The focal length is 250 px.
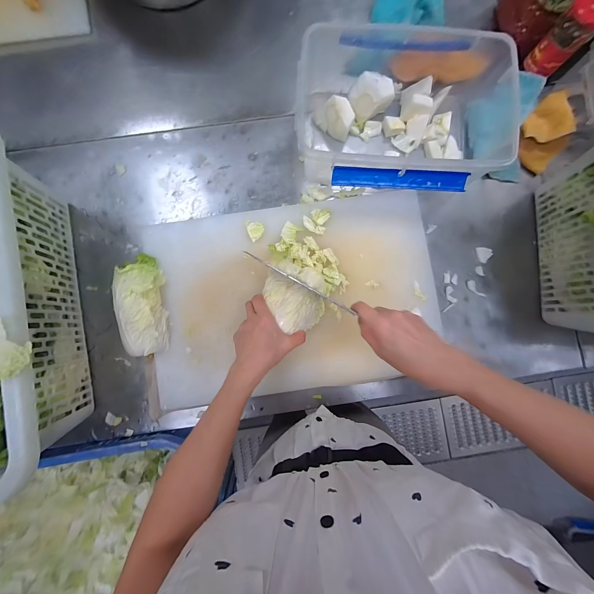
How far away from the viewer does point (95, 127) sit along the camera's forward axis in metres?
0.541

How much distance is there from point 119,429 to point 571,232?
0.891 meters

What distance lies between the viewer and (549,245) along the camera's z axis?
19.23 inches

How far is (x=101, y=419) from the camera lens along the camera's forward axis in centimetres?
49.0

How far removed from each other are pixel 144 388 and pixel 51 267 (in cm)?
26.3

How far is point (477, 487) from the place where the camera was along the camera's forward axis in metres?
1.243

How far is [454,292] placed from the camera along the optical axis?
507 millimetres

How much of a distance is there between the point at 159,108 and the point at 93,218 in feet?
0.888

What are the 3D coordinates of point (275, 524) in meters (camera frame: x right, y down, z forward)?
(-0.019, 0.195, 0.219)

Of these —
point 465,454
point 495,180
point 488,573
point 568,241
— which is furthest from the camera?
point 465,454

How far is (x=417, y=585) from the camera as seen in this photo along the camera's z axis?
0.158 metres

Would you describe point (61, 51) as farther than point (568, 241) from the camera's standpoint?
Yes

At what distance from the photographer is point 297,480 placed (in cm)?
29.7

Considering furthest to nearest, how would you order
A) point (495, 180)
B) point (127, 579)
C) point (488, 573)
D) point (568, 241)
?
point (495, 180)
point (568, 241)
point (127, 579)
point (488, 573)

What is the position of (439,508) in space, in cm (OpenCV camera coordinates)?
(11.1, 16.4, 19.8)

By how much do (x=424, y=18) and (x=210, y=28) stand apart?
45.3cm

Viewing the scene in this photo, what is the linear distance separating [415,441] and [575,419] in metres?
1.280

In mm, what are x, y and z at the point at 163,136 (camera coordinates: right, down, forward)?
(-278, -335, 532)

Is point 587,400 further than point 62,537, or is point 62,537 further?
point 587,400

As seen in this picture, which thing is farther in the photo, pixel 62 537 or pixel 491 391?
pixel 62 537

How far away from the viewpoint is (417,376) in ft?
0.957

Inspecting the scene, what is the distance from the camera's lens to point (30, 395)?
32.3 centimetres

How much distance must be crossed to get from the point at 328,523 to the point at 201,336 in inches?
13.59
